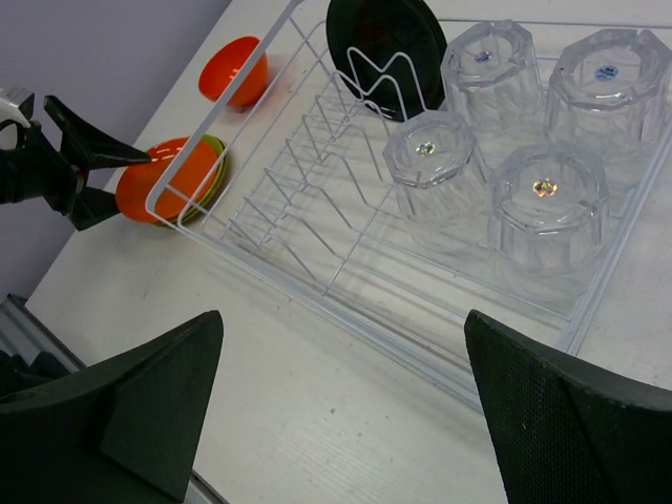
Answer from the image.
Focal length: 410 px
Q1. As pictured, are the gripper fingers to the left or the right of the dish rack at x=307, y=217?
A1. right

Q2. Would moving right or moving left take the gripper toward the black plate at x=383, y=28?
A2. right

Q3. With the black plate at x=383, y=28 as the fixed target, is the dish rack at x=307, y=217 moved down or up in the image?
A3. up

